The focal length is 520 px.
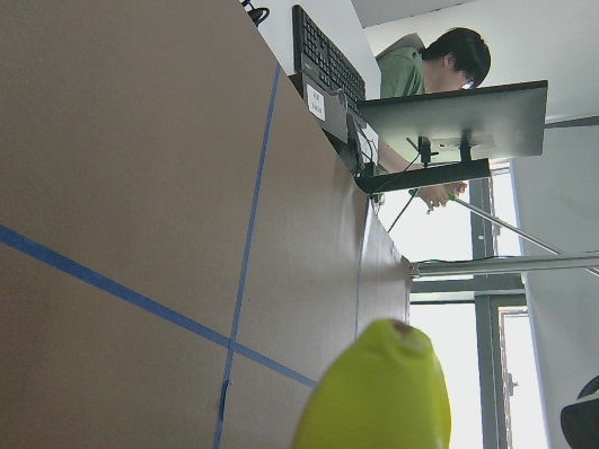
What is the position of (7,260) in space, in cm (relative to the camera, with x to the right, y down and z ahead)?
(-18.5, 2.3, 33.0)

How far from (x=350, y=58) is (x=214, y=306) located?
1.062m

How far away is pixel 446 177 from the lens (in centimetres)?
113.1

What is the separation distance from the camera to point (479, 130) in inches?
41.42

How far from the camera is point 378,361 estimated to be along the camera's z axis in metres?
0.157

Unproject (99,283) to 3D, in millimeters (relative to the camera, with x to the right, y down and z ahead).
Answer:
(-153, 45, 400)

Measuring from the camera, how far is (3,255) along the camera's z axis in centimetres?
32.8

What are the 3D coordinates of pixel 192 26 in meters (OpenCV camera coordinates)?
(-0.112, -0.206, 0.542)

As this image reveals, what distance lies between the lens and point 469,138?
3.618 ft

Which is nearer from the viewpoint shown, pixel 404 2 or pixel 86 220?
pixel 86 220

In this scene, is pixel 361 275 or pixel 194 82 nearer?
pixel 194 82

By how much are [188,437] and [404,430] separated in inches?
15.27

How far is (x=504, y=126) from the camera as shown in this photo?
102.5 centimetres

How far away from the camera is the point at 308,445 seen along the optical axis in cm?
14.6

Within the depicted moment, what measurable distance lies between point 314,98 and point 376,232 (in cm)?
32.5

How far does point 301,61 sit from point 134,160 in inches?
26.85

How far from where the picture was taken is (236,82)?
0.617m

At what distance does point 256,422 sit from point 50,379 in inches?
11.71

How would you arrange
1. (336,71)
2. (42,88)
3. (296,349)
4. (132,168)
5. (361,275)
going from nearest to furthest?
(42,88), (132,168), (296,349), (361,275), (336,71)

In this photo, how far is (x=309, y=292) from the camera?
30.09 inches

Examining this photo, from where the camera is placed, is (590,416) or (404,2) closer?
(590,416)

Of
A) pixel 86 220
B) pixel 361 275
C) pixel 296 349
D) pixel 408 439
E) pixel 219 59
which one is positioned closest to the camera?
pixel 408 439

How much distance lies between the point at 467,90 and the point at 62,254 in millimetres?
726
